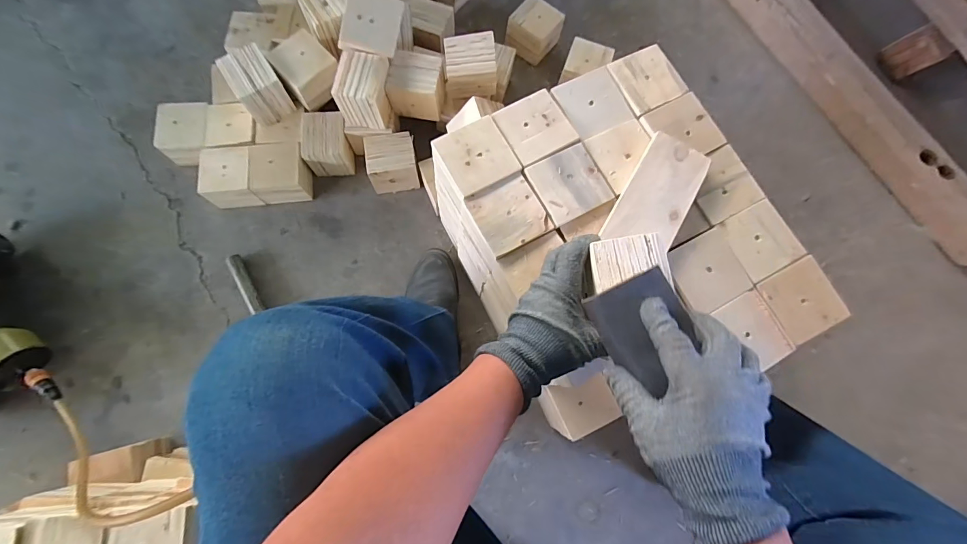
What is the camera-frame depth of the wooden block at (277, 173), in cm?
82.3
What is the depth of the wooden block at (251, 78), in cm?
76.0
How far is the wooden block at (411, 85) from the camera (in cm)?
77.4
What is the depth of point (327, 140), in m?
0.786
